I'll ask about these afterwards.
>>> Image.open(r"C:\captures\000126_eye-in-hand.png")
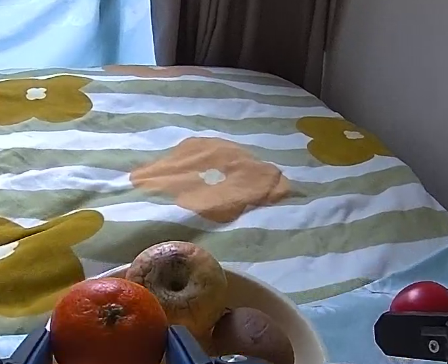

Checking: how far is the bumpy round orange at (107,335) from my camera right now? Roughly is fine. 128 mm.
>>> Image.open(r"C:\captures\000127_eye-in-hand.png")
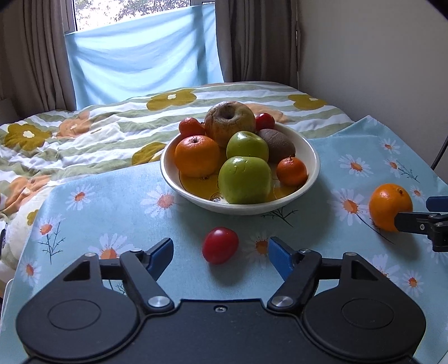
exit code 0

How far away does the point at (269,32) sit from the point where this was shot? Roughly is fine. 1075 mm.
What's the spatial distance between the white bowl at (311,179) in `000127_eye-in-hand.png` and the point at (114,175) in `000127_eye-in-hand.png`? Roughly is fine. 271 mm.
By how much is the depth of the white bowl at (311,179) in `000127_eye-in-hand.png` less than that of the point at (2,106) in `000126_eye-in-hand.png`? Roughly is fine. 779 mm.
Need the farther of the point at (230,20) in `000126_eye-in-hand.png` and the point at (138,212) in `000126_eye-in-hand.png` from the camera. The point at (230,20) in `000126_eye-in-hand.png`.
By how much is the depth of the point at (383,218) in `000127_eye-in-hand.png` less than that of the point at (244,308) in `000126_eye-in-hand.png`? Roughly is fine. 170 mm.
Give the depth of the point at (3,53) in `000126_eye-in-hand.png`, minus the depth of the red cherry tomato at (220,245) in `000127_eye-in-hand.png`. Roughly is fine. 1207 mm.
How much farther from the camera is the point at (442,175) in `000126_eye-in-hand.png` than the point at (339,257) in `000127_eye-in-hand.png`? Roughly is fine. 935 mm.
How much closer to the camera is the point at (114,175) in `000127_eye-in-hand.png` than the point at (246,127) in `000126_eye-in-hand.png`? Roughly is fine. 810 mm.
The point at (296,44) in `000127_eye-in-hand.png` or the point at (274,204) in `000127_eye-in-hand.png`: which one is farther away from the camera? The point at (296,44) in `000127_eye-in-hand.png`.
